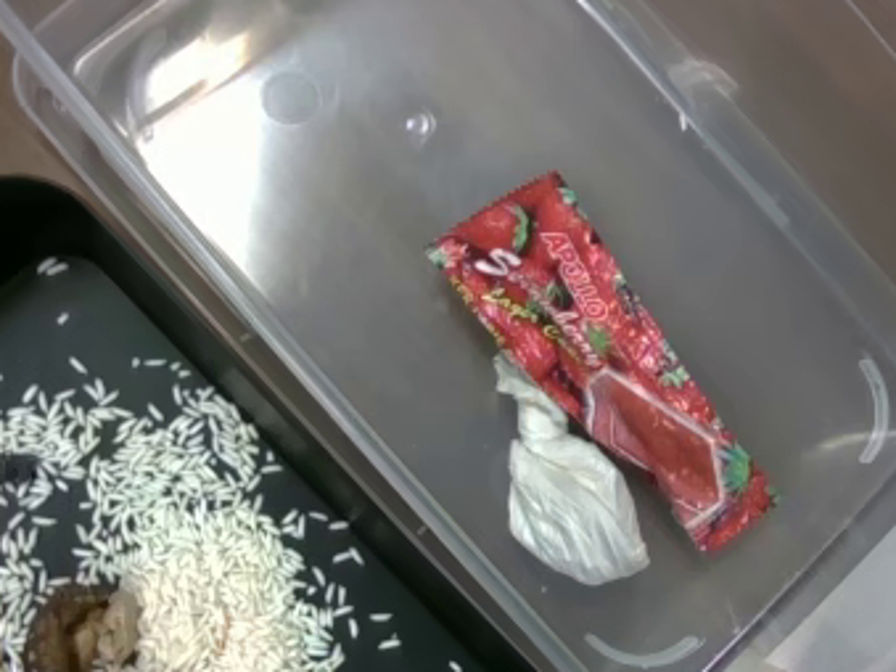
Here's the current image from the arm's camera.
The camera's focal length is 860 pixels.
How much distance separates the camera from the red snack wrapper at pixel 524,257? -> Around 28.1 centimetres.
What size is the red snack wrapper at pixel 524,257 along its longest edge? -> Around 13.4 centimetres.
